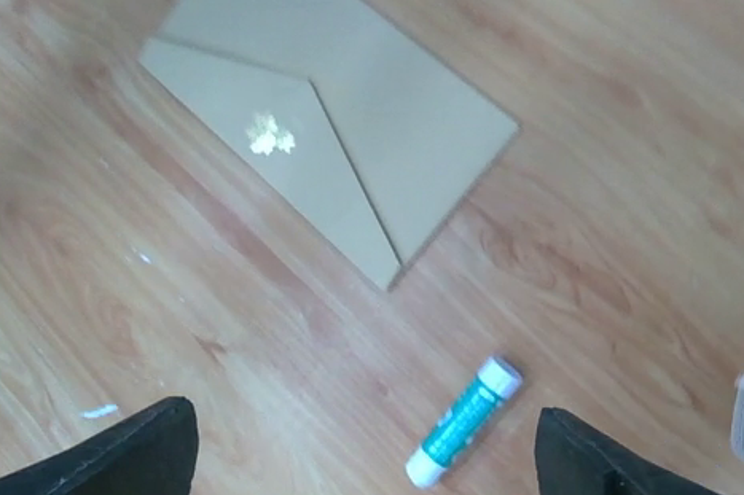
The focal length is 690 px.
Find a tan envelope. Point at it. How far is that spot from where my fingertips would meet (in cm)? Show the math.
Where the fingertips would meet: pixel (362, 419), depth ≈ 14.9 cm
Tan envelope: pixel (356, 124), depth ≈ 37.2 cm
Ahead = object depth − fingertip depth = 37.2 − 14.9 = 22.3 cm
Right of the fingertips ≈ -1.2 cm
Down from the fingertips ≈ -13.3 cm
Distance = √(ahead² + right² + down²) = √(22.3² + (-1.2)² + (-13.3)²) = 26.0 cm
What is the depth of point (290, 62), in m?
0.385
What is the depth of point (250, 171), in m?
0.399
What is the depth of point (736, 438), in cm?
28.8
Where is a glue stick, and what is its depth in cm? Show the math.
Location: (497, 381)
Edge pixels: (411, 479), (509, 366)
Apparent span = √((509 − 411)² + (479 − 366)²) = 150 px
Real span ≈ 7.7 cm
Distance = focal length × real span ÷ apparent span = 690 × 7.7 ÷ 150 = 35.4 cm
